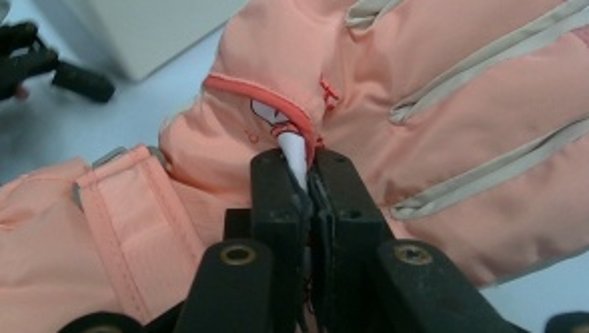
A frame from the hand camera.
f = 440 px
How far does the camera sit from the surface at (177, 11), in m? 0.291 meters
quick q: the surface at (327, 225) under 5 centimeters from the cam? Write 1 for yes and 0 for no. 0
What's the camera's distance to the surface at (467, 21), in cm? 10.4 centimeters
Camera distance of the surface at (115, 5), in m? 0.255 meters
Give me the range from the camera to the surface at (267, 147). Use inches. 4.2 inches
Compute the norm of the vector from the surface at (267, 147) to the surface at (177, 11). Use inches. 8.8 inches
